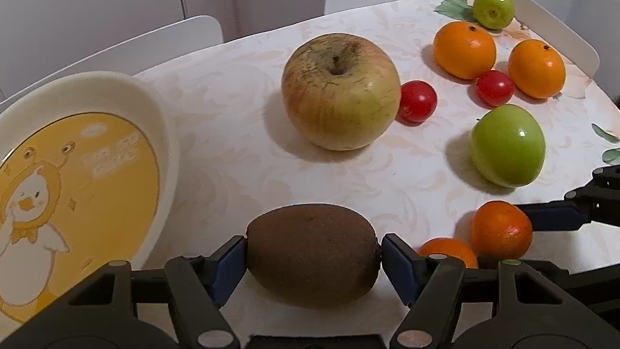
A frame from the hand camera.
[request] If I put my fingers on the left side of the green apple seen at (506, 140), from the camera's view, are they between the green apple seen at (506, 140) and the kiwi?
[reply] Yes
[request] In a copy of this image mirrored top-to-bottom, is the large yellow apple seen at (341, 85) to the left or right of the green apple seen at (506, 140)?
[reply] Left
